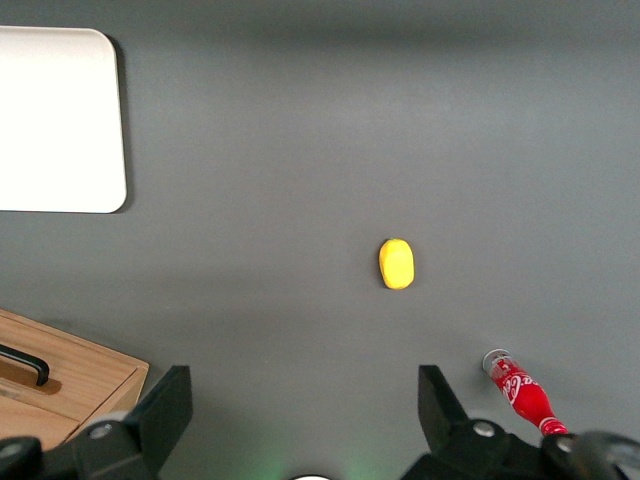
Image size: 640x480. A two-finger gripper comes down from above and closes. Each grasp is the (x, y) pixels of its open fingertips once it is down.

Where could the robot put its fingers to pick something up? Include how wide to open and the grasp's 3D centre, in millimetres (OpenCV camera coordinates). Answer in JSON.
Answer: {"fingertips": [[372, 263], [416, 259]], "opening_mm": 69, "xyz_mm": [110, 34, 611]}

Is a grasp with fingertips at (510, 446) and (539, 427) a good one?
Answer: No

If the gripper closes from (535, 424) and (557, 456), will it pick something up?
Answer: No

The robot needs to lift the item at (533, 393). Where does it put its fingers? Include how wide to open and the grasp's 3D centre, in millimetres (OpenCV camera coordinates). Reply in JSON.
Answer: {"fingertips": [[517, 423], [561, 403]], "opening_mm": 62, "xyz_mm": [290, 234, 515]}

